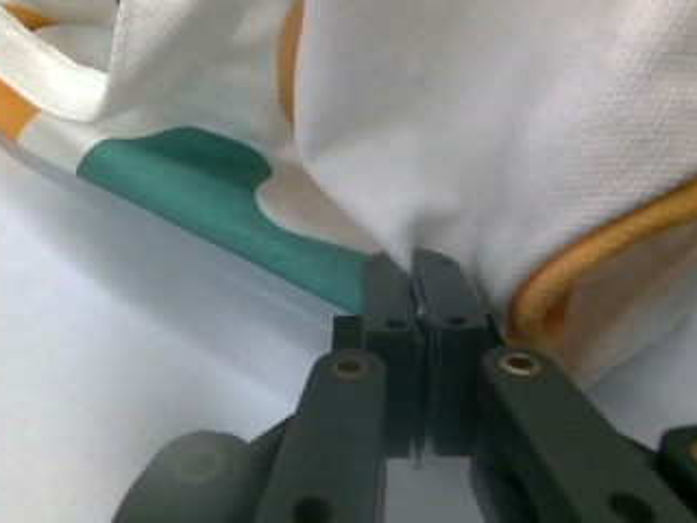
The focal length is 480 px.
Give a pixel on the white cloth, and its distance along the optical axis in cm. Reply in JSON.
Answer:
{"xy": [554, 107], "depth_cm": 7.9}

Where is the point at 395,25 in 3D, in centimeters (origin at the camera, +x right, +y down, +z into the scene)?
(0.9, -4.3, 8.6)

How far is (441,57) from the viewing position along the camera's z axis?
89 millimetres

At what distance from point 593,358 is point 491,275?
0.031 m

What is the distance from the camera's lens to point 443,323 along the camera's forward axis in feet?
0.252

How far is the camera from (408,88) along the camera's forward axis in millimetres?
93

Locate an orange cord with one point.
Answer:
(665,201)

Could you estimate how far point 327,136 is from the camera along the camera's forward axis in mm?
97

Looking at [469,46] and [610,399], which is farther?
[610,399]

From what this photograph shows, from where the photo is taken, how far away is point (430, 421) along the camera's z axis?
8.1 cm

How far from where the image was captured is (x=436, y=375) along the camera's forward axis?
0.255 ft

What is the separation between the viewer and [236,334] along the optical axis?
0.477 feet

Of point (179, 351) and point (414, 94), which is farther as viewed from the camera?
point (179, 351)

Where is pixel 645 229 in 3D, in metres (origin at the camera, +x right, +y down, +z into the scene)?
(0.046, -0.005, 0.072)

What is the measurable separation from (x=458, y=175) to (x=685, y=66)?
42 mm

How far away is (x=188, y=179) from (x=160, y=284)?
0.120 ft

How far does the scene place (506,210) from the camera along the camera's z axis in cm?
9.0

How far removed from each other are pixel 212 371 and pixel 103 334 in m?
0.040

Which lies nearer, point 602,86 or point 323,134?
point 602,86
